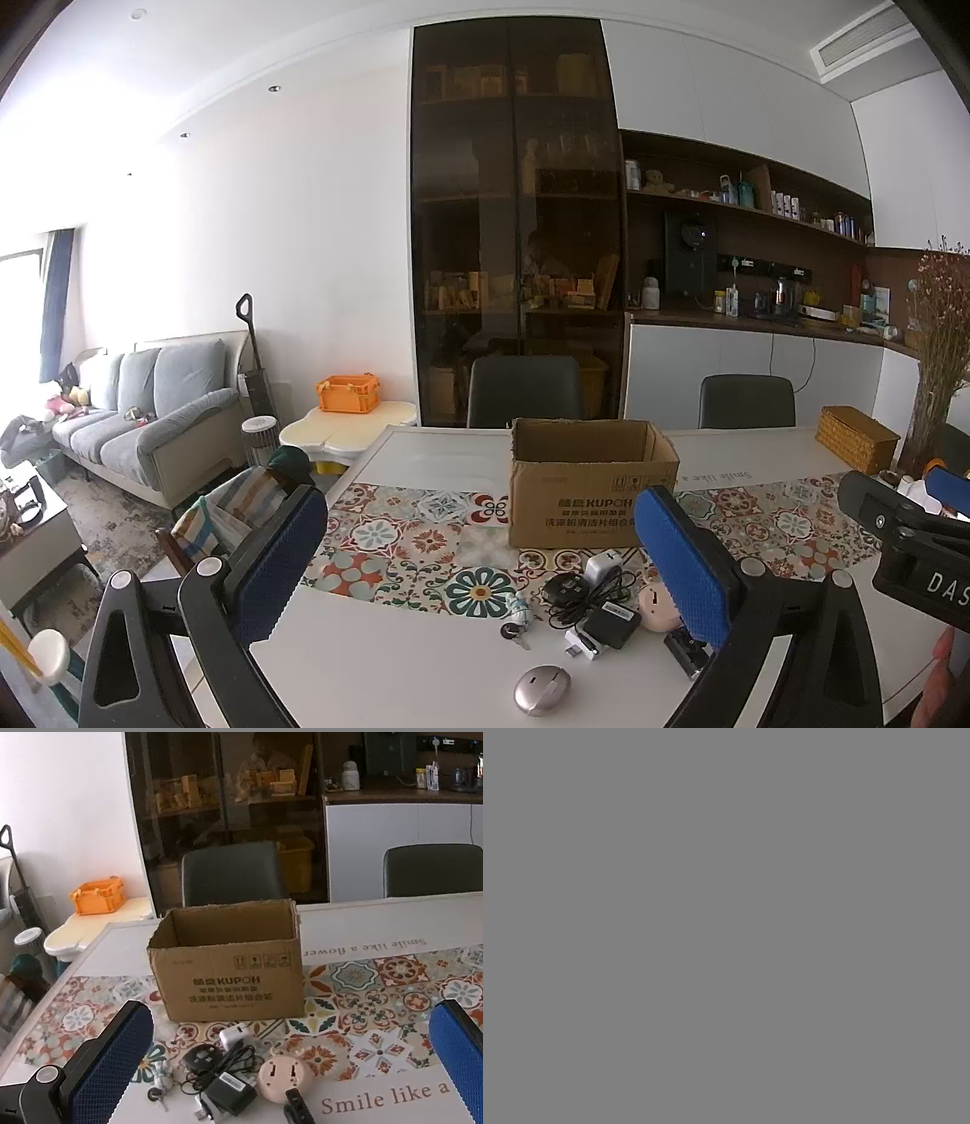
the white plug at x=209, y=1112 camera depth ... 36.7 cm.
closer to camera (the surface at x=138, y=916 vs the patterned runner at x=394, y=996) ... The patterned runner at x=394, y=996.
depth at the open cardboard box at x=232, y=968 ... 48.6 cm.
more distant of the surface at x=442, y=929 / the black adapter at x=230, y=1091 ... The surface at x=442, y=929.
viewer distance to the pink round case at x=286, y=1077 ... 38.9 cm.
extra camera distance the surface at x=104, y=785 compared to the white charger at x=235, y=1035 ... 123.8 cm.
